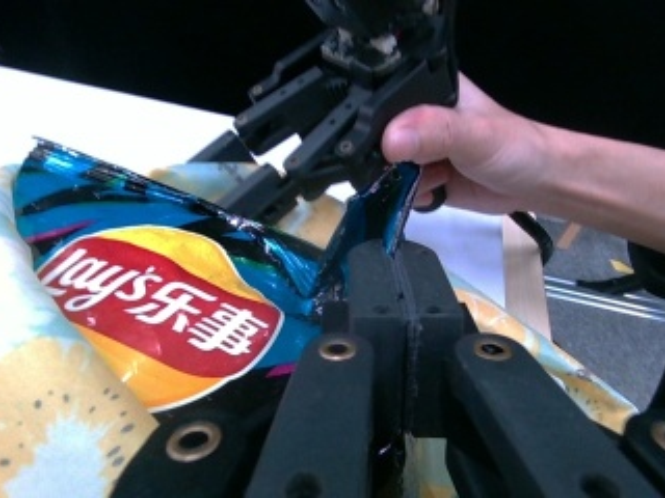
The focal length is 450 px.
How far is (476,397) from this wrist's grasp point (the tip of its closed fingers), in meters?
0.05

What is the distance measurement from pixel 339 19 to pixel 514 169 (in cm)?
11.4

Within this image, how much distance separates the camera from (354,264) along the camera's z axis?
0.347 ft

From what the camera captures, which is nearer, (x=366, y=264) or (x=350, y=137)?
(x=366, y=264)

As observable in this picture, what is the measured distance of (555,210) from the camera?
25.6 cm

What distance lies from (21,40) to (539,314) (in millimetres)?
1413

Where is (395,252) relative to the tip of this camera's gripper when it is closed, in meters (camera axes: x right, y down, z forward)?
(0.003, -0.006, 0.004)

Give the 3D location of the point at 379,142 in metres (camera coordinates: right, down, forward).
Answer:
(0.019, -0.043, 0.179)

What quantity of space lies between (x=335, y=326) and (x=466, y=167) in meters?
0.16

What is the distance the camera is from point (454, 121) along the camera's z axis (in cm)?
19.8

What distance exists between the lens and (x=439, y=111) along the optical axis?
0.622 ft

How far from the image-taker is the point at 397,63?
0.615 feet

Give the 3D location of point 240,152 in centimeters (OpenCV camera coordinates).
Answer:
(-4.5, -4.7, 22.1)

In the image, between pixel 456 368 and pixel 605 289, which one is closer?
pixel 456 368

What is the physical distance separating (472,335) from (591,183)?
209mm

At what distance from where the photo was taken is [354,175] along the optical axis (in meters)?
0.18

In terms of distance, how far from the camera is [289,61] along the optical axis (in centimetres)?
23.3

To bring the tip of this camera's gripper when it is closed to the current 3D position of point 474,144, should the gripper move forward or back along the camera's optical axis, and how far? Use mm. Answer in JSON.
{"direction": "forward", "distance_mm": 97}

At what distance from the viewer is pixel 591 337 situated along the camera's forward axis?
116.7 cm

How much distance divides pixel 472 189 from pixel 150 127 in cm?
28.9

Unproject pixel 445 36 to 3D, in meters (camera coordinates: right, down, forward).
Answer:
(0.047, -0.088, 0.183)

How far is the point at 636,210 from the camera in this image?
25.1 cm

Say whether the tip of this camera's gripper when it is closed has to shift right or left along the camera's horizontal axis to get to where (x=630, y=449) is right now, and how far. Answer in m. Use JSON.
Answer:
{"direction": "right", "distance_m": 0.024}

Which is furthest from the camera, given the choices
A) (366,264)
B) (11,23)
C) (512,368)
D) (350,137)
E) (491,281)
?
(11,23)

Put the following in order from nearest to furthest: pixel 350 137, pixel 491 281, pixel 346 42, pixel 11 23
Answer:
1. pixel 350 137
2. pixel 346 42
3. pixel 491 281
4. pixel 11 23

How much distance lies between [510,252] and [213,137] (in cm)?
26.8
